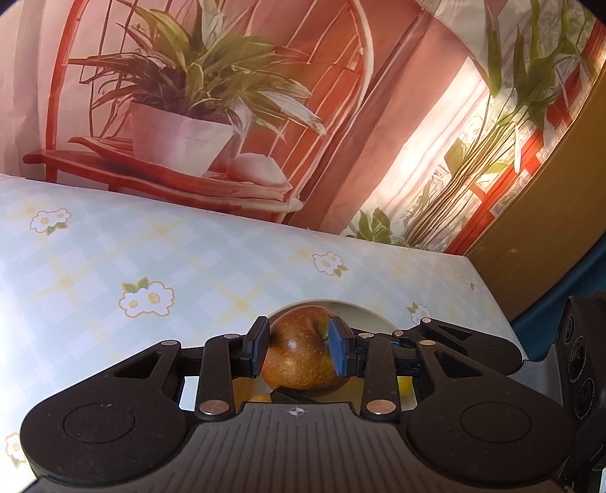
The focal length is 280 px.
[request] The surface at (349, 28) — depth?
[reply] Around 249 millimeters.
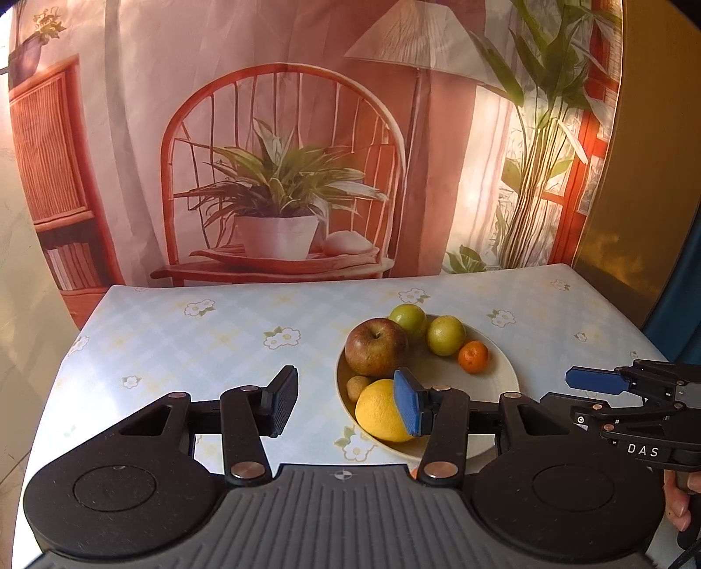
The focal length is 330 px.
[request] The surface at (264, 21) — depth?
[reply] Around 327 millimeters.
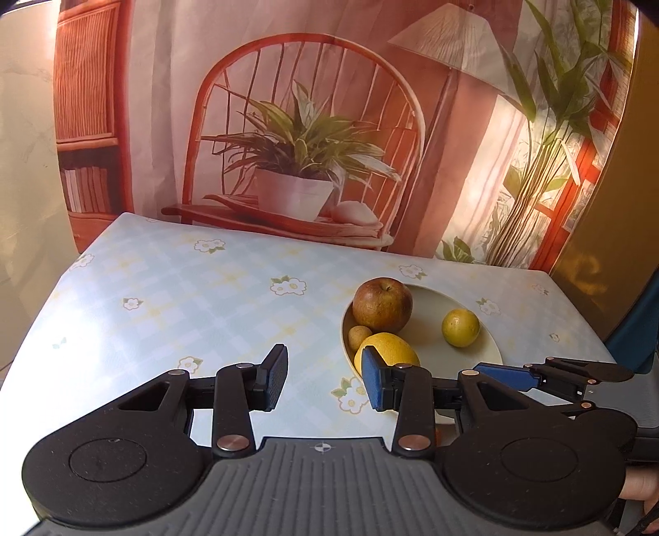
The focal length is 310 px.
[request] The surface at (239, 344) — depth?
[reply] Around 303 millimeters.
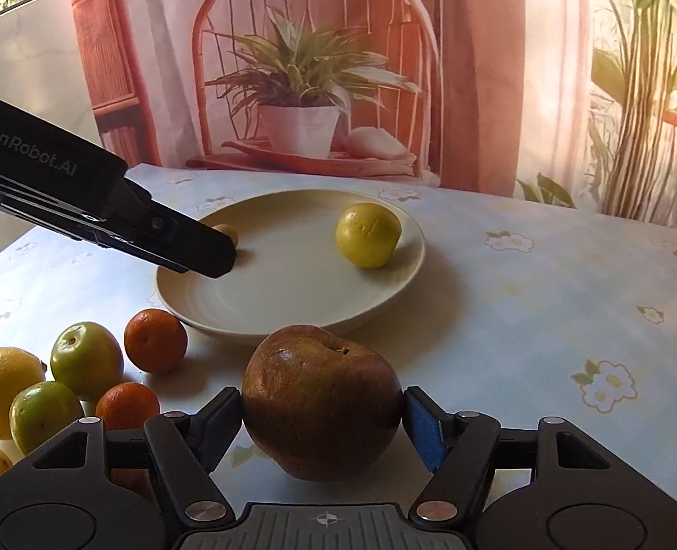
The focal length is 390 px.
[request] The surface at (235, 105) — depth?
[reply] Around 601 millimeters.
